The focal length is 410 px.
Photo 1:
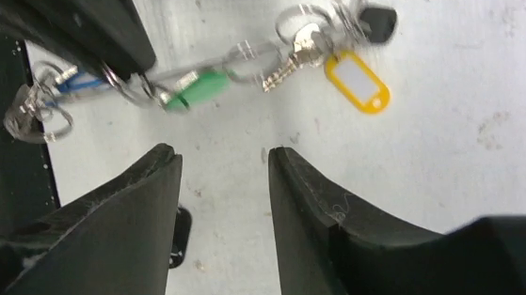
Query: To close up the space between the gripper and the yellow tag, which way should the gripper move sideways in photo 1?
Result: right
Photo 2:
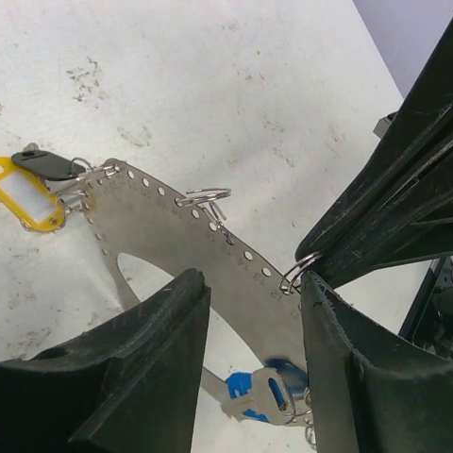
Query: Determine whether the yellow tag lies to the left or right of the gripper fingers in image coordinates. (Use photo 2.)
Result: left
